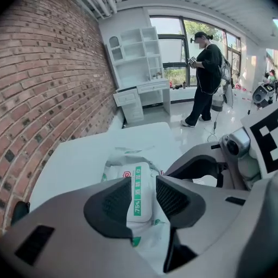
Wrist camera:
(1) Distance of the spot at <178, 79> from the lens?
1) 3.3 feet
2) 1.6 feet
3) 0.8 feet
4) 6.5 feet
Solution: 4)
(2) For this image, determine the depth of the spot at <207, 117>.
1) 8.6 feet
2) 4.2 feet
Solution: 2)
(3) Depth reading at the spot at <168, 151>?
1) 0.7 feet
2) 1.0 feet
Solution: 1)
